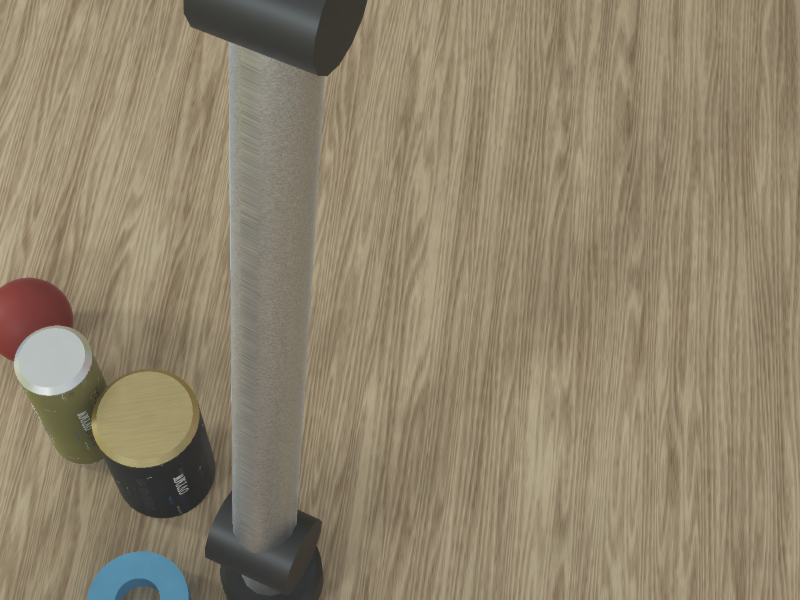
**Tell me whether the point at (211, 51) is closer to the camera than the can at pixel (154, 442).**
No.

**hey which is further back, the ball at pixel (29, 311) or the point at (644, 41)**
The point at (644, 41).

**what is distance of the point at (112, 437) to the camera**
Approx. 0.962m.

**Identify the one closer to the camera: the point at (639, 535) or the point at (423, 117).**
The point at (639, 535).

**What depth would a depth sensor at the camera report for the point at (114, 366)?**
Approx. 1.109m.

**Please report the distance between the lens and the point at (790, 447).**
Approx. 1.080m.

